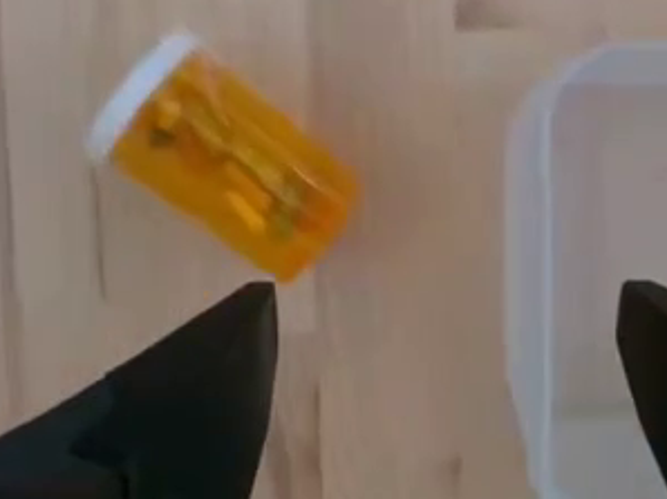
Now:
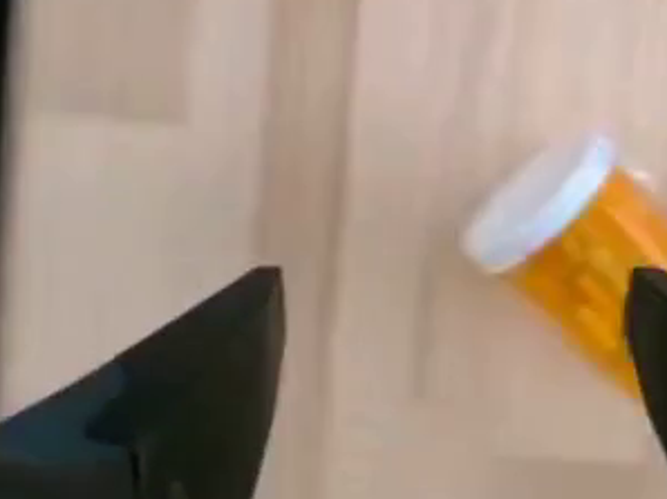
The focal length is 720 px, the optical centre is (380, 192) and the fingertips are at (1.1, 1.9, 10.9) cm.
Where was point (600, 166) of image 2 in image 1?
[170, 56]
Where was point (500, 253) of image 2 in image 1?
[97, 142]
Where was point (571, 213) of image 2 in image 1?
[143, 99]
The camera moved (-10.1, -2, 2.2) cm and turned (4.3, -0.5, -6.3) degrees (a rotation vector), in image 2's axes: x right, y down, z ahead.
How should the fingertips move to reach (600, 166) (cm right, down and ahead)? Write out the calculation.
Match in image 1: (170, 56)
Lens distortion: small
With the camera's turn undone = (170, 56) rotated by (-4.3, 0.5, 6.3) degrees = (192, 90)
Shift in x = 192 − 600 = -408 px
Pixels from centre = 192 − 380 = -188 px
Depth = (focal length × move right − pixels from centre × move ahead) / shift = (720 × (-10.1) − (-188) × 2.2) / (-408) = (-7272 − (-413.6)) / (-408) = -6858.4 / (-408) = 16.8 cm
Right of the camera = (x − centre x) × depth / focal length = (600 − 380) × 16.8 / 720 = 5.1 cm
Down from the camera = (y − centre y) × depth / focal length = (166 − 192) × 16.8 / 720 = -0.6 cm
Offset = (right, down, depth) − fingertips = (5.1, -0.6, 16.8) − (1.1, 1.9, 10.9) = (4.0, -2.5, 5.9) cm
Between the fingers? no
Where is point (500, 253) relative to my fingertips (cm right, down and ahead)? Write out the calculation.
Match in image 1: (97, 142)
Lens distortion: small
With the camera's turn undone = (97, 142) rotated by (-4.3, 0.5, 6.3) degrees = (110, 166)
Shift in x = 110 − 500 = -390 px
Pixels from centre = 110 − 380 = -270 px
Depth = (focal length × move right − pixels from centre × move ahead) / shift = (720 × (-10.1) − (-270) × 2.2) / (-390) = (-7272 − (-594)) / (-390) = -6678 / (-390) = 17.1 cm
Right of the camera = (x − centre x) × depth / focal length = (500 − 380) × 17.1 / 720 = 2.9 cm
Down from the camera = (y − centre y) × depth / focal length = (253 − 192) × 17.1 / 720 = 1.4 cm
Offset = (right, down, depth) − fingertips = (2.9, 1.4, 17.1) − (1.1, 1.9, 10.9) = (1.8, -0.5, 6.2) cm
Between the fingers? no
